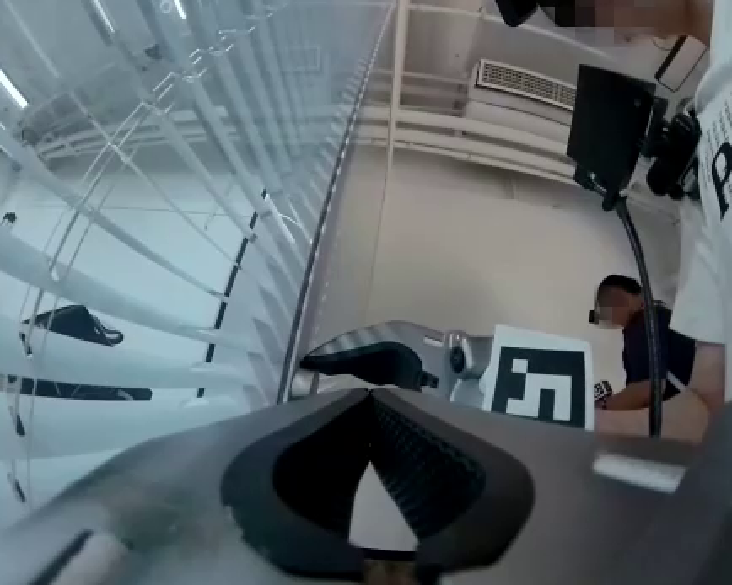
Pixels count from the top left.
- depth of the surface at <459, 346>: 0.17 metres
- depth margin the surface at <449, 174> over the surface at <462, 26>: 0.88 metres
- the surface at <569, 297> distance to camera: 1.67 metres
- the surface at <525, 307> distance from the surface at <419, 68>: 1.86 metres
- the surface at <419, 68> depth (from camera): 1.35 metres
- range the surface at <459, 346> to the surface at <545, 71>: 2.23 metres
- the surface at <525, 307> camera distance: 1.64 metres
